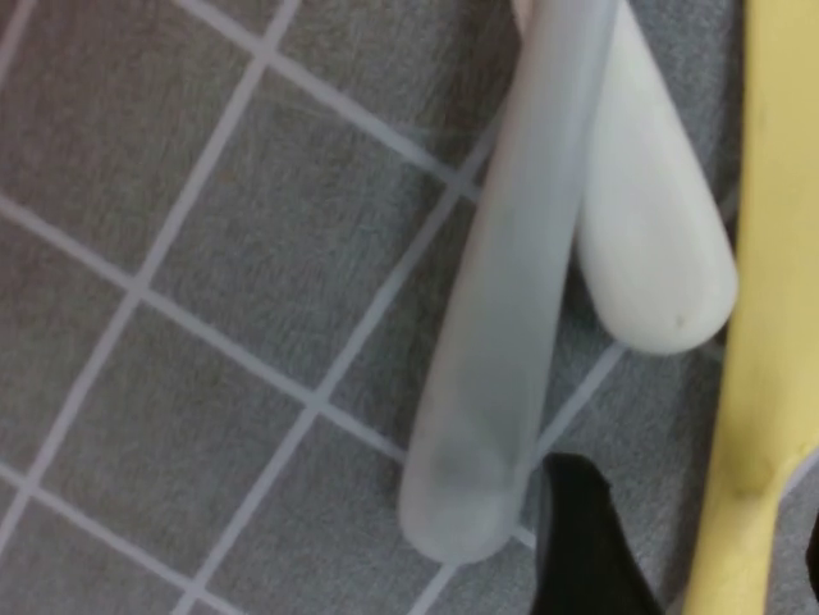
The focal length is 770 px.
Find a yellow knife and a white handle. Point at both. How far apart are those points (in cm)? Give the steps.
Yellow knife: at (762, 322), depth: about 14.7 cm
White handle: at (653, 256), depth: about 13.8 cm
Gap in the image plane: about 2.6 cm
Depth gap = 14.7 - 13.8 = 0.9 cm
Total distance = sqrt(gap in the image plane^2 + depth gap^2) = sqrt(2.6^2 + 0.9^2) = 2.8 cm
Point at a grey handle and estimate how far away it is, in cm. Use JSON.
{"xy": [512, 322], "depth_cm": 14.2}
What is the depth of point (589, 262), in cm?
14.3
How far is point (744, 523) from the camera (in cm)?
15.3
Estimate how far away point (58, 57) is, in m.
0.15
